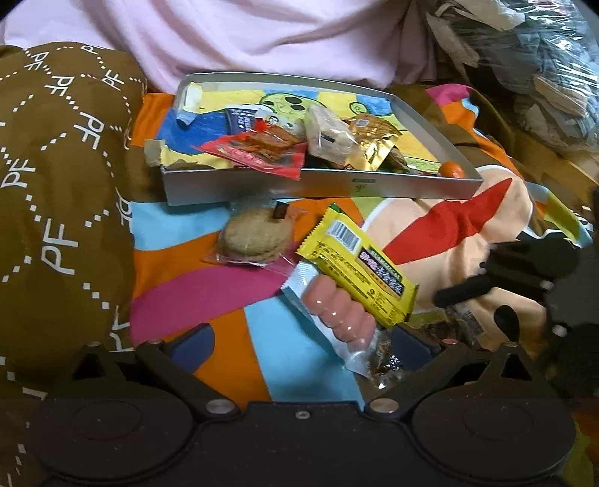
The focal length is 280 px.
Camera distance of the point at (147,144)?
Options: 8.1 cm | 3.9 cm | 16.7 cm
16.7 cm
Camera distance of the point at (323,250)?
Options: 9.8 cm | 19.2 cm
19.2 cm
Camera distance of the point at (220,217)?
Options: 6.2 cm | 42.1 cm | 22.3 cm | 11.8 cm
22.3 cm
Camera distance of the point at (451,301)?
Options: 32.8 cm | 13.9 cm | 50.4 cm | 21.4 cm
21.4 cm
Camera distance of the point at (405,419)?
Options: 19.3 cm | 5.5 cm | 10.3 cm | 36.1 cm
5.5 cm
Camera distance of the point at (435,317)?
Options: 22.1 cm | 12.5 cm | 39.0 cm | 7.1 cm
22.1 cm
